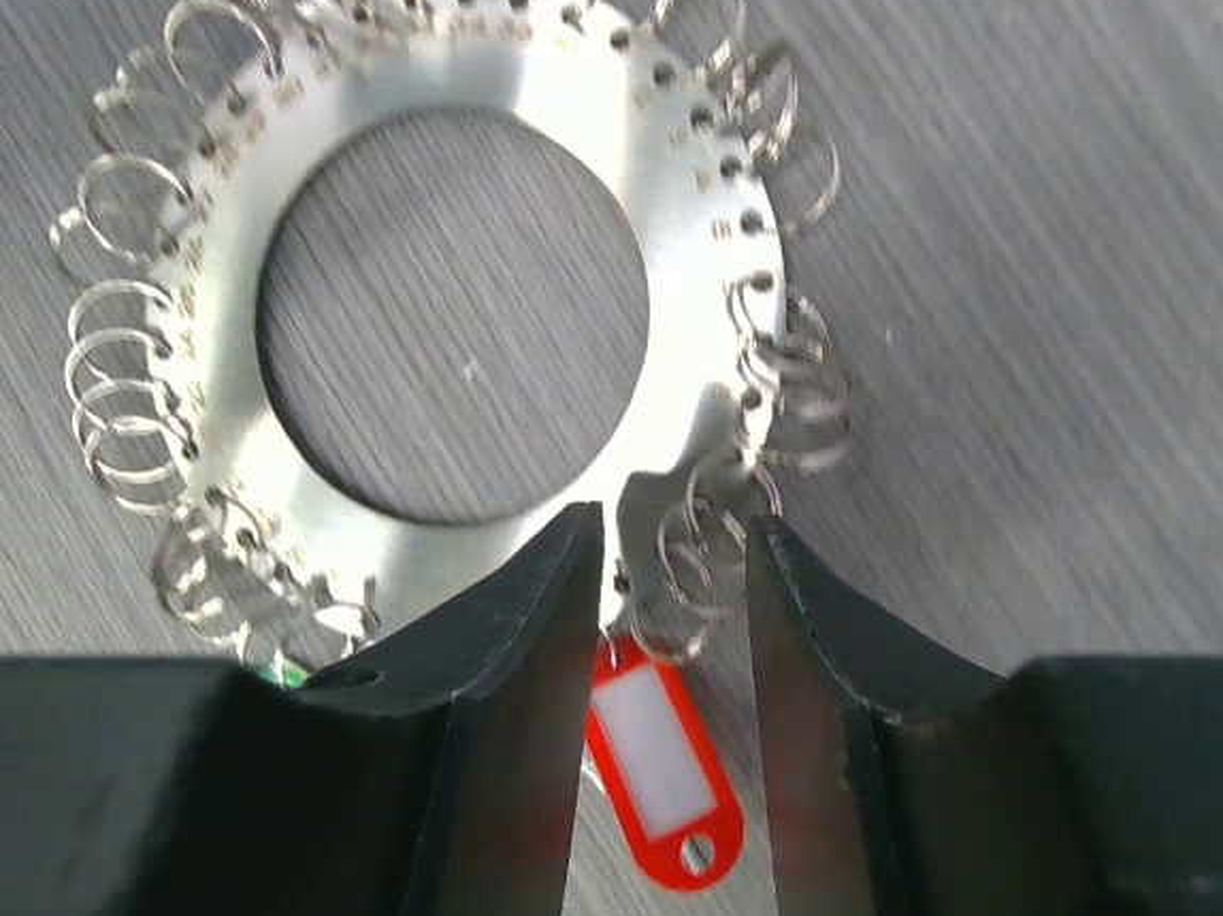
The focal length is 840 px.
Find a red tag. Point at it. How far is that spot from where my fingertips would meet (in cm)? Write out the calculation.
Where the fingertips would meet: pixel (669, 532), depth ~ 14.9 cm
Red tag: pixel (655, 757), depth ~ 16.7 cm
Ahead = object depth - fingertip depth = 16.7 - 14.9 = 1.8 cm
Right of the fingertips ~ -0.3 cm
Down from the fingertips ~ 4.7 cm
Total distance = sqrt(ahead**2 + right**2 + down**2) = sqrt(1.8**2 + (-0.3)**2 + 4.7**2) = 5.0 cm
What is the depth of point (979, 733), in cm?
4.2
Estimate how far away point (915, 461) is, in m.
0.16
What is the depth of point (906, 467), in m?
0.16
